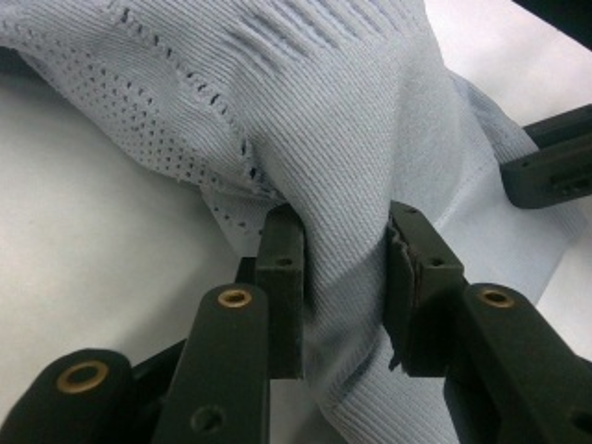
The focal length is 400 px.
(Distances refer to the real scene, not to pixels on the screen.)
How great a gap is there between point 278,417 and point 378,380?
42 millimetres

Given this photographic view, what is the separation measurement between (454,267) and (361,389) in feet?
0.12

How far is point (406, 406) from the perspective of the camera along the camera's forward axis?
95mm

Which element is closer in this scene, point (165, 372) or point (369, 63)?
point (165, 372)

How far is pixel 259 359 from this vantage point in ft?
0.19

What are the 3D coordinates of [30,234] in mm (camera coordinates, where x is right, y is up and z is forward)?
(-85, -4, 129)

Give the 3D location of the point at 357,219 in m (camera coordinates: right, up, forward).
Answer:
(0.014, 0.001, 0.091)

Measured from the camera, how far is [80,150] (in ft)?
0.49

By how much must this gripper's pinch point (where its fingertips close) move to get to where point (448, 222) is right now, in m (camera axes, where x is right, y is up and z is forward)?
(0.046, 0.007, 0.038)

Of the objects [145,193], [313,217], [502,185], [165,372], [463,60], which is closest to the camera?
[165,372]

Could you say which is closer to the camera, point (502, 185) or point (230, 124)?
point (230, 124)

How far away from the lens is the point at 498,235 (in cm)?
16.6

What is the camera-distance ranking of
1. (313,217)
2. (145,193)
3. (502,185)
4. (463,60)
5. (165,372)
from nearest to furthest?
(165,372) → (313,217) → (145,193) → (502,185) → (463,60)

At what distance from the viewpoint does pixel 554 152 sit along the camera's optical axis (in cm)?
15.6

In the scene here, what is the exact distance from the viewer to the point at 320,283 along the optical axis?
90 mm

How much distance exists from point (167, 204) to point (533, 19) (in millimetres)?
310

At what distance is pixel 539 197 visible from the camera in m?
0.17

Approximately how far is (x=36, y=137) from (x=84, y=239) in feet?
0.15

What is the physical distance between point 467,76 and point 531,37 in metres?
0.09

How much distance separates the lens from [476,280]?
0.16 m

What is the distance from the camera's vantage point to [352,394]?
9.1 centimetres

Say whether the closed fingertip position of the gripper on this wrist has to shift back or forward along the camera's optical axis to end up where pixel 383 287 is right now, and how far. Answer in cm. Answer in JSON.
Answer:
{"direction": "back", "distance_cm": 2.1}

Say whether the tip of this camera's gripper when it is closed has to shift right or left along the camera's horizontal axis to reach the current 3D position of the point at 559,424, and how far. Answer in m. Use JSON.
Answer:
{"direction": "right", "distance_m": 0.019}

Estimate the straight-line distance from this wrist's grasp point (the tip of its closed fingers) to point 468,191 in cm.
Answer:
7.5

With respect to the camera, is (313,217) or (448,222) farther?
(448,222)

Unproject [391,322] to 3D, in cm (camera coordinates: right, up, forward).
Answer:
(2.1, -2.2, 8.8)
